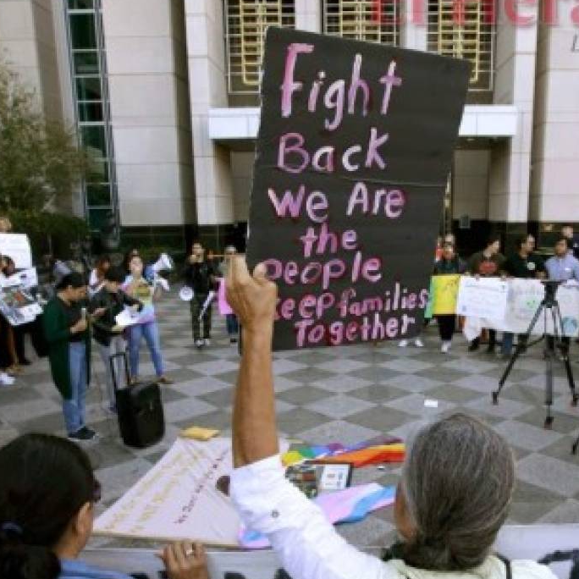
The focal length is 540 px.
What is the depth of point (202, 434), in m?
4.76
